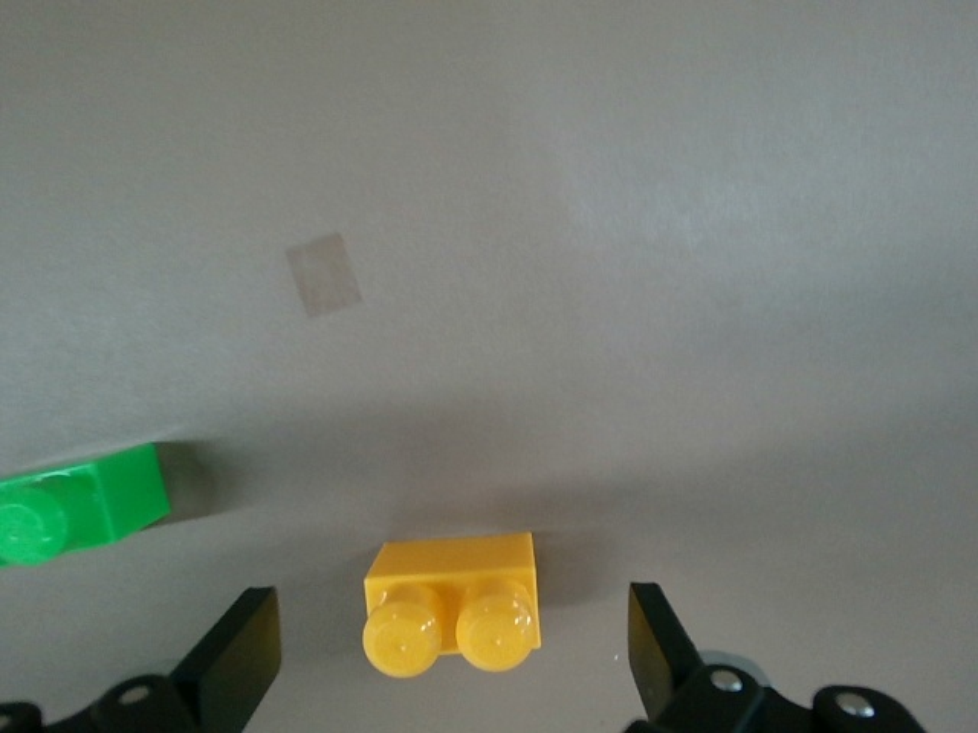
Is the separation between the green brick at (80, 504) and the tool tip below 20cm? Answer in JSON.
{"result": true}
Are the gripper and the yellow block at (453, 608) aligned to within 1cm? Answer in JSON.
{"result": false}
How far forward until the jaws are level with the yellow block at (453, 608) in centimeters? Round it. Answer in JSON.
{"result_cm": 5}
